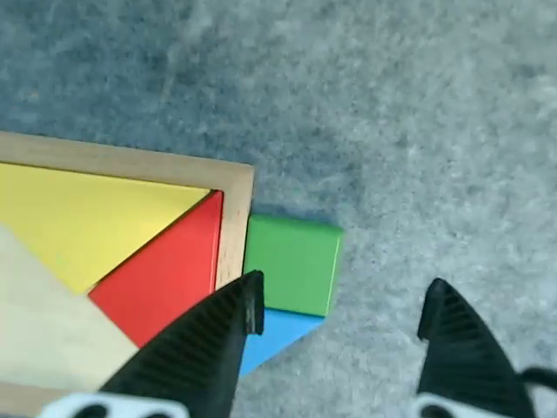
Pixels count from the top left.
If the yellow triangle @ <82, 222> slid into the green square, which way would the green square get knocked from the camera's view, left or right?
Right
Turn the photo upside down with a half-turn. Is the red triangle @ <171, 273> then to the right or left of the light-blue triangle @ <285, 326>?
Right
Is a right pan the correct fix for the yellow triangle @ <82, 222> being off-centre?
No
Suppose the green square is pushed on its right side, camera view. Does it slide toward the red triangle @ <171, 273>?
Yes
